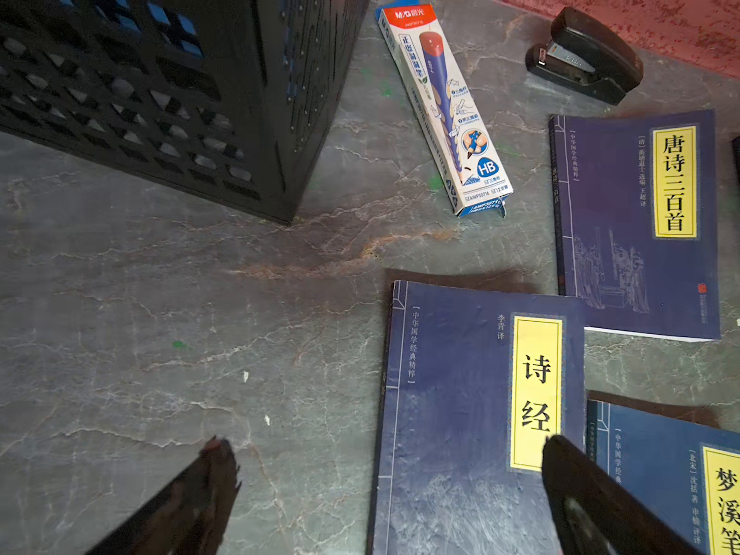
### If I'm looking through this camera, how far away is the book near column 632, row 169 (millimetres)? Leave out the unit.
282

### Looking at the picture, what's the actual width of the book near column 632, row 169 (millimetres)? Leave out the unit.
133

